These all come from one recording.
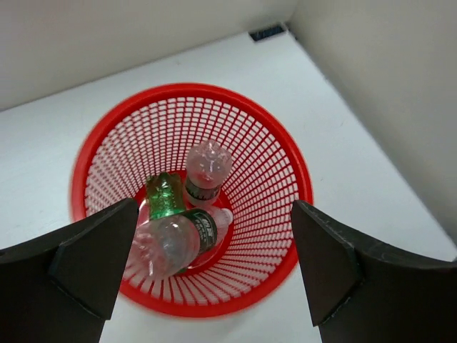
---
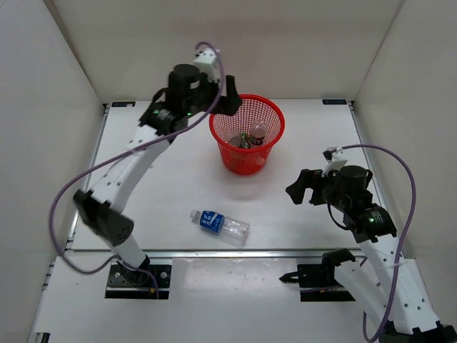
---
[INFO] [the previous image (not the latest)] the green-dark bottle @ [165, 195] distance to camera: 437 mm.
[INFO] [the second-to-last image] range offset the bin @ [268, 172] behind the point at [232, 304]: 153 mm.
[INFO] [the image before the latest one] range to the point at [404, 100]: 605 mm.
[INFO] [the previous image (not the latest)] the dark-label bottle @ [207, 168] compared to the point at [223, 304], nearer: The point at [223, 304].
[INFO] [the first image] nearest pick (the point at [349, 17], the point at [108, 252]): The point at [108, 252].
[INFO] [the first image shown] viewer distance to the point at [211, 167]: 369 mm.
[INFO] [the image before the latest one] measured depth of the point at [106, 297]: 114 mm.
